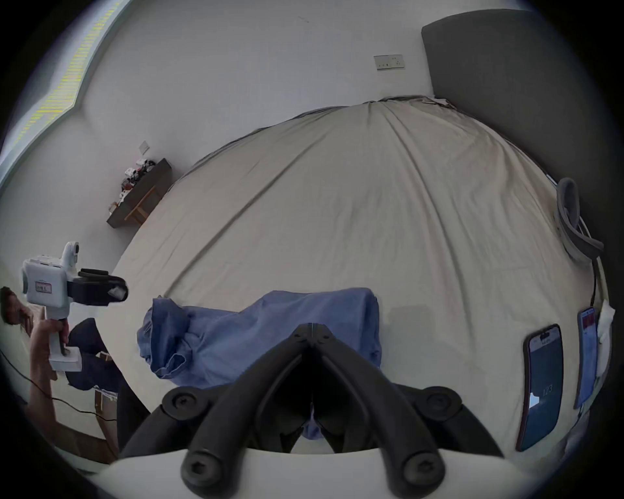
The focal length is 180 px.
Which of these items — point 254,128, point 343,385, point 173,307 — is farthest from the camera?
point 254,128

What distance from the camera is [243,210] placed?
444 millimetres

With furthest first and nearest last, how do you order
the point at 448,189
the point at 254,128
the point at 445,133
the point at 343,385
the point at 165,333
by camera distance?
the point at 254,128, the point at 445,133, the point at 448,189, the point at 165,333, the point at 343,385

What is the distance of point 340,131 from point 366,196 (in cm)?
43.5

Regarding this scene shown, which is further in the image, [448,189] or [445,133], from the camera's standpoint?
[445,133]

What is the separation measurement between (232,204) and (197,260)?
0.635ft

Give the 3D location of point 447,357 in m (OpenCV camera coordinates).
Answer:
(0.143, 0.113, 0.138)

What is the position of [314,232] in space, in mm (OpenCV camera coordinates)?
(5, -31, 315)

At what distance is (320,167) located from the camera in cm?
45.4

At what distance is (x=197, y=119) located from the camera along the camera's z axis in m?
1.014

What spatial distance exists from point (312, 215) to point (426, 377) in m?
0.309

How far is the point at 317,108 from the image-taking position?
967mm

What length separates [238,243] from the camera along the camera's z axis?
36.7 centimetres

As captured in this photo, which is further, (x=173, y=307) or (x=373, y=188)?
(x=373, y=188)

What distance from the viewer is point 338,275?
250mm

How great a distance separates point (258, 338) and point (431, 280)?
0.220 meters

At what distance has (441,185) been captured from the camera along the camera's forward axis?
0.283 metres

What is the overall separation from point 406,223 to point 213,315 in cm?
33.2

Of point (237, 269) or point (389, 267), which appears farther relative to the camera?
point (237, 269)

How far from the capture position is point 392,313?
0.636ft

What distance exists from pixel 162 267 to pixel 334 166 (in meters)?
0.569

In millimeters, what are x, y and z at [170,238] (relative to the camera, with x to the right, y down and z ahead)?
(-501, -42, 530)

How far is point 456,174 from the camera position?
0.942 ft
